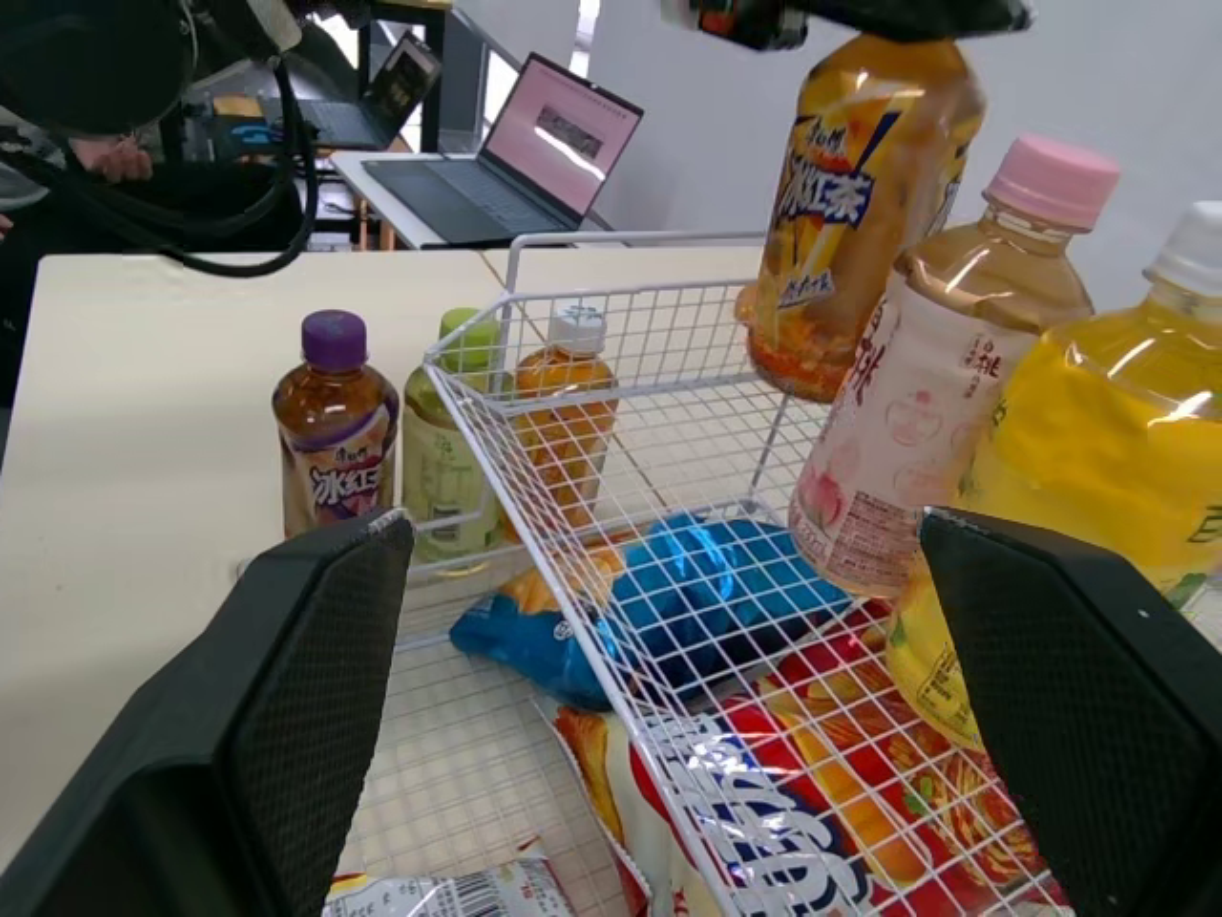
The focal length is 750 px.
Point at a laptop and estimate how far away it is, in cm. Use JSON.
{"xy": [562, 132], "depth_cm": 125.9}
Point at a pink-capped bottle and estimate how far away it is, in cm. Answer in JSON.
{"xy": [978, 291], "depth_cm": 21.7}
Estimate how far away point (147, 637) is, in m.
0.377
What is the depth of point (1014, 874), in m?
0.282
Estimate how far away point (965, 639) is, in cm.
9.2
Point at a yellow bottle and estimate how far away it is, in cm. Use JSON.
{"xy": [888, 119], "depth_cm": 24.6}
